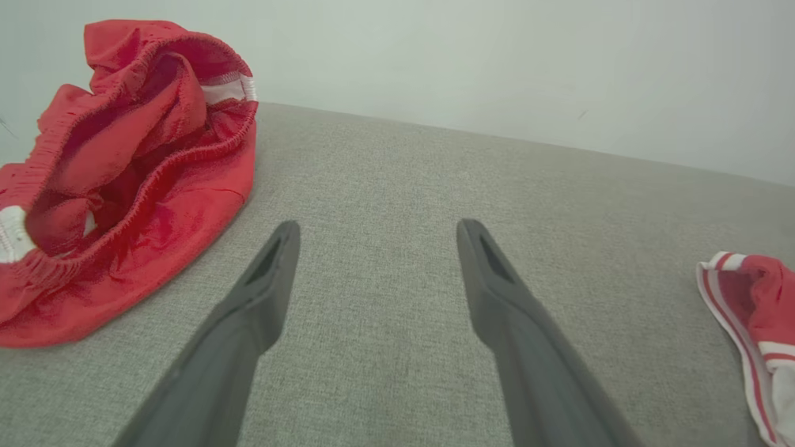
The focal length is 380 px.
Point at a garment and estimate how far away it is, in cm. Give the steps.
Pixel: (93, 217)
Endpoints: (2, 346), (217, 40)
Span in the image = sqrt((217 - 2)^2 + (346 - 40)^2) = 374 px
Real span: about 20.3 cm
Depth = focal length * real span / span in the image = 380 * 20.3 / 374 = 20.6 cm
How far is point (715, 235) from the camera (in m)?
0.303
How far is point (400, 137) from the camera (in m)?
0.395
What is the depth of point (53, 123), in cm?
18.8
